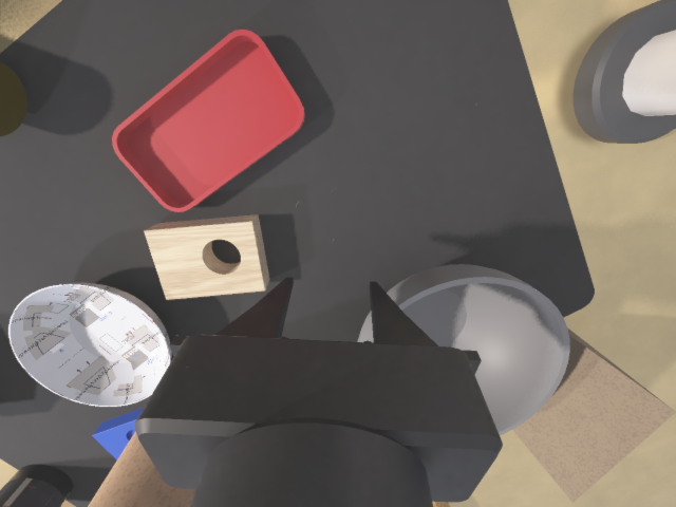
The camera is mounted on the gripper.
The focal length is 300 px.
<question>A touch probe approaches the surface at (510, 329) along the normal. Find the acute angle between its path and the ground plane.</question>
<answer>37 deg</answer>
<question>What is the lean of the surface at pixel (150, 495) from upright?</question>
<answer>0 deg</answer>
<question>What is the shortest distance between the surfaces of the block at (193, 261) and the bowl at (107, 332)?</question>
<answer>1.5 centimetres</answer>
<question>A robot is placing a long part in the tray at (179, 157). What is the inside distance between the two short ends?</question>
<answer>12.3 centimetres</answer>
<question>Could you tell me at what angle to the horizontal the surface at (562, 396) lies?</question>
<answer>74 deg</answer>
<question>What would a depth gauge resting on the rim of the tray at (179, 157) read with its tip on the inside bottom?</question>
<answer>1.3 centimetres</answer>
